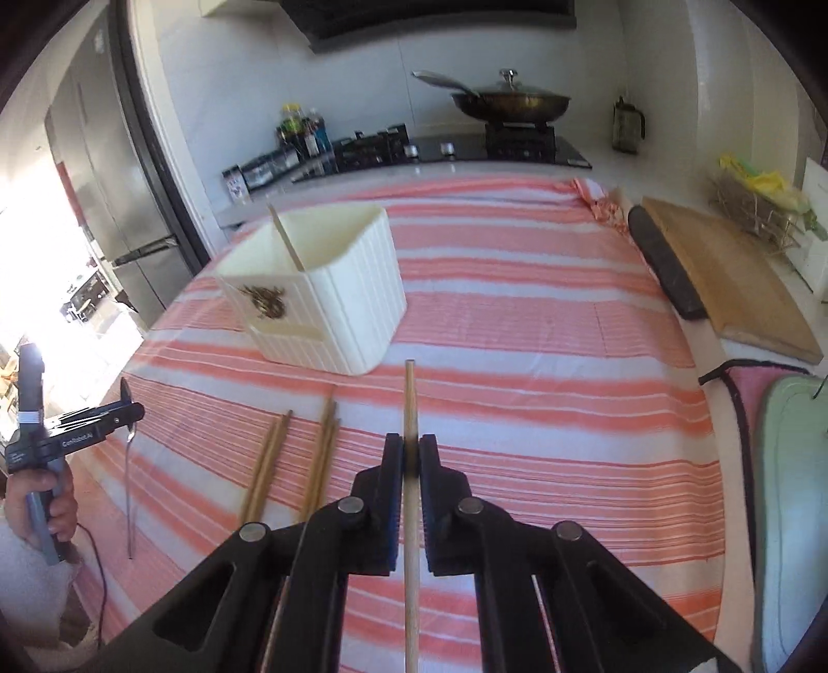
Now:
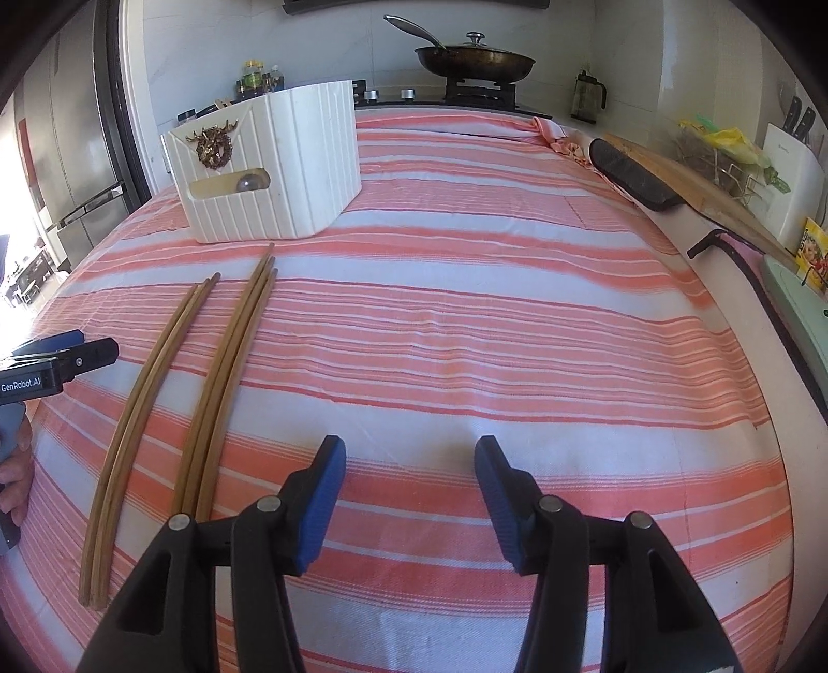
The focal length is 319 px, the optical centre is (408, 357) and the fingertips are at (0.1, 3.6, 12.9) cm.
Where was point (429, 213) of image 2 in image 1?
[465, 349]
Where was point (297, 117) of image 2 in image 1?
[340, 293]
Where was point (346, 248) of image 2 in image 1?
[393, 398]
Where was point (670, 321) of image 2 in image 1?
[657, 464]
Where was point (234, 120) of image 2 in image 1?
[282, 287]
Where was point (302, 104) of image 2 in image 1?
[343, 281]
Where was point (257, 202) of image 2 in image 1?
[314, 346]
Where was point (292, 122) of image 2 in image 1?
[336, 298]
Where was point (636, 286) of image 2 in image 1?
[636, 427]
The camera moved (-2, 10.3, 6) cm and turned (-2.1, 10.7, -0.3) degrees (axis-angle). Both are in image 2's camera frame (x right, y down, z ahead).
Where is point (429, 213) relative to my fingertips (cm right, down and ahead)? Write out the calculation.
In image 1: (465, 349)
Lens distortion: too large to triangulate
Depth ≈ 25.1 cm
Right of the camera ≈ 1.8 cm
Down from the camera ≈ -12.3 cm
From the fingertips = (right, down, depth) - fingertips = (1.8, -12.3, 25.1) - (0.1, 3.6, 12.9) = (1.7, -15.9, 12.2) cm
Between the fingers? no
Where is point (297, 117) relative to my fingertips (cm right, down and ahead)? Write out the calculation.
In image 1: (340, 293)
Lens distortion: too large to triangulate
Depth ≈ 16.2 cm
Right of the camera ≈ -7.6 cm
Down from the camera ≈ -16.4 cm
From the fingertips = (right, down, depth) - fingertips = (-7.6, -16.4, 16.2) - (0.1, 3.6, 12.9) = (-7.7, -20.0, 3.3) cm
Between the fingers? no
